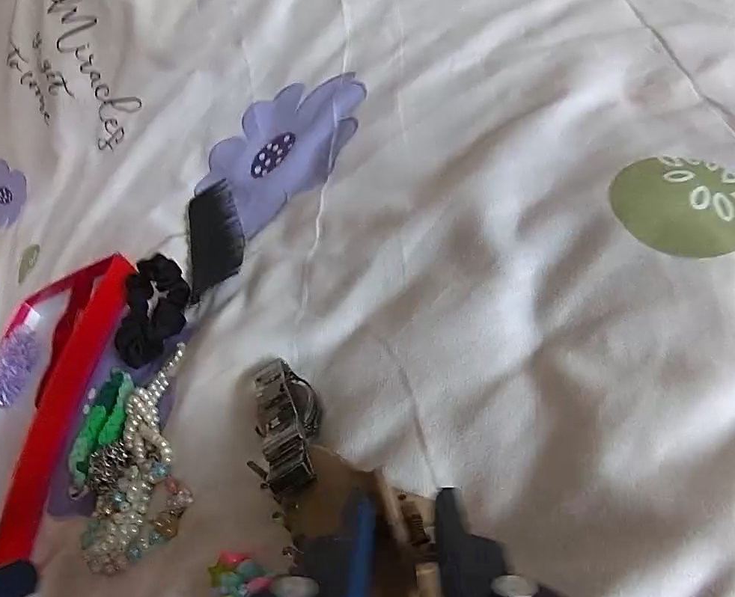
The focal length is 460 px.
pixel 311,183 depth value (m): 0.307
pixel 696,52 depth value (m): 0.224
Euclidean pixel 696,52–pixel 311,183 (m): 0.288
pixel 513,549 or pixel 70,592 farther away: pixel 70,592
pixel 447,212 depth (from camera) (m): 0.213
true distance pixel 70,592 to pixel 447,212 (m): 0.287
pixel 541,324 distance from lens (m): 0.161
